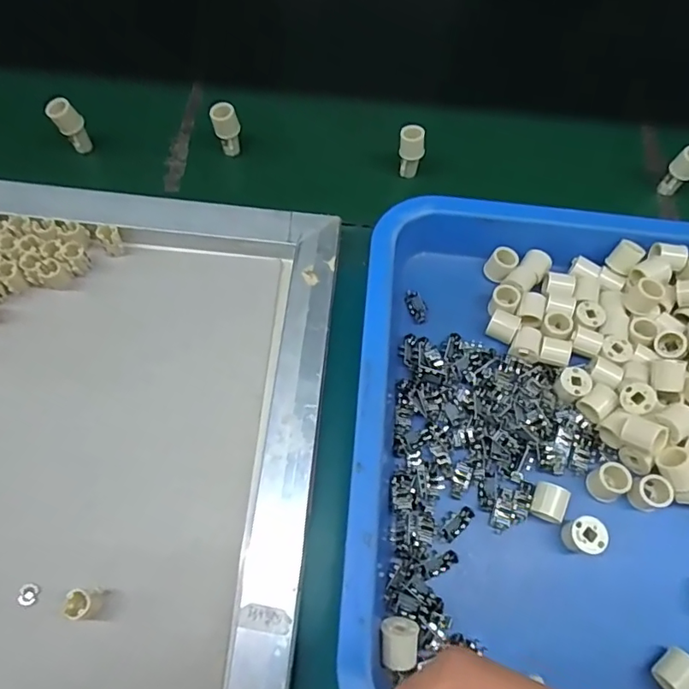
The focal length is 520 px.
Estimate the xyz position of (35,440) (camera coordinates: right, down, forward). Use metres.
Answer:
(-0.207, 0.064, 0.349)

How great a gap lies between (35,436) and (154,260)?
145mm

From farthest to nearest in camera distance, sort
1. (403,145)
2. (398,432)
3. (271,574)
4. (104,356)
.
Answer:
(403,145) → (104,356) → (398,432) → (271,574)

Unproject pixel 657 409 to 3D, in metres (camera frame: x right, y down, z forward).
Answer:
(0.193, 0.040, 0.322)

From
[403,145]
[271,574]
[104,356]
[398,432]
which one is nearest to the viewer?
[271,574]

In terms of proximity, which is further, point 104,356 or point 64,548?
point 104,356

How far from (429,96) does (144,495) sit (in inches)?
37.87

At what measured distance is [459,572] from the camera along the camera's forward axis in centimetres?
30.2

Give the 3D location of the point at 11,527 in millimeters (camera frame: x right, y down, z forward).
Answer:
(-210, 116, 330)

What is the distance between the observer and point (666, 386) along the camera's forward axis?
33.1 centimetres

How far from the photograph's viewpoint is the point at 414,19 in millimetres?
969

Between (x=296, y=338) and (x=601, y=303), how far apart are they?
0.216 meters

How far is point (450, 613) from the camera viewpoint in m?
0.293

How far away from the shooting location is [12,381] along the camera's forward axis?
0.355 meters

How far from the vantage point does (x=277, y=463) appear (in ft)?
1.016

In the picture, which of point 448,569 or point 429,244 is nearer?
point 448,569

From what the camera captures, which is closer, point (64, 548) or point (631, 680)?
point (631, 680)

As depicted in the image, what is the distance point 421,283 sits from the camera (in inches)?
15.36

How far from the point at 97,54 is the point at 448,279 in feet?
2.850

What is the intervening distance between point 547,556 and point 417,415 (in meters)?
0.112

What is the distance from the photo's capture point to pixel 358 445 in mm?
300

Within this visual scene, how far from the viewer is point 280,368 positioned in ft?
1.098

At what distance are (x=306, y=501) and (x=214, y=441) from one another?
126mm
